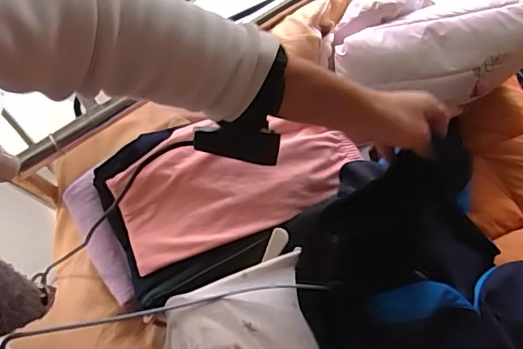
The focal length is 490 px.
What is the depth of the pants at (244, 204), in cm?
69.1
